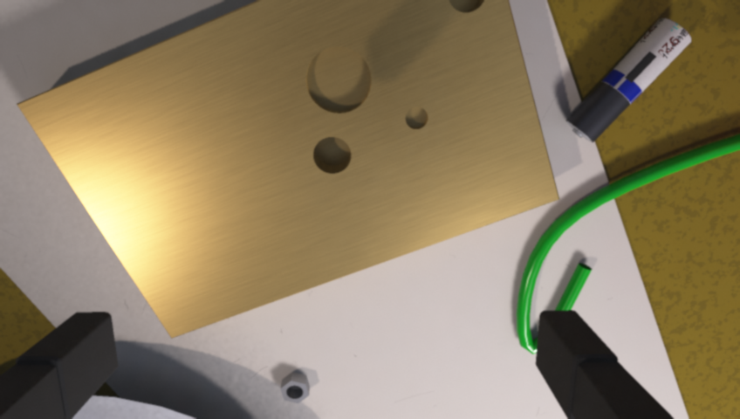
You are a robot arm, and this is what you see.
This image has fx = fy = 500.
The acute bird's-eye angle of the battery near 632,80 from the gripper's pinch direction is 51 deg.
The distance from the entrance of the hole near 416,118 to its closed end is 3 mm.
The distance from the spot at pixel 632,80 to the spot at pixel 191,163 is 170 mm.
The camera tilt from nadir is 23 deg.
